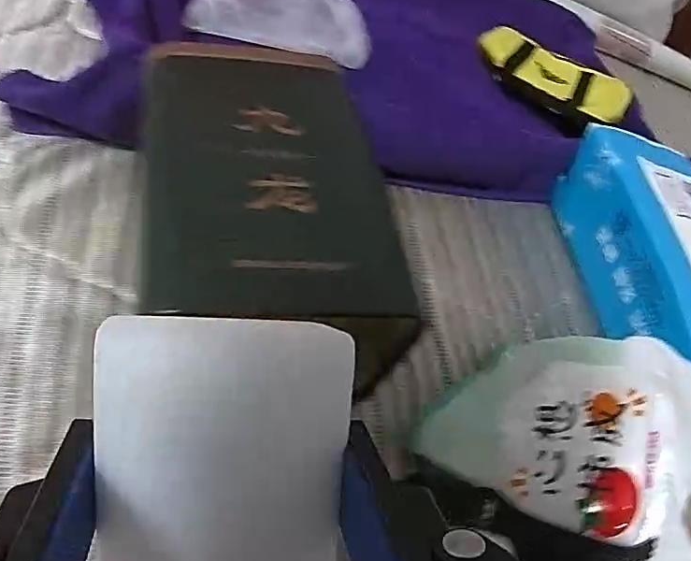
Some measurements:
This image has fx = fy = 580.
Checking pixel (541, 382) against pixel (525, 91), the one with less depth is pixel (541, 382).
Looking at pixel (440, 238) and pixel (232, 379), the one further back is pixel (440, 238).
Along the camera's viewing axis, pixel (534, 549) is 16.5 cm out.
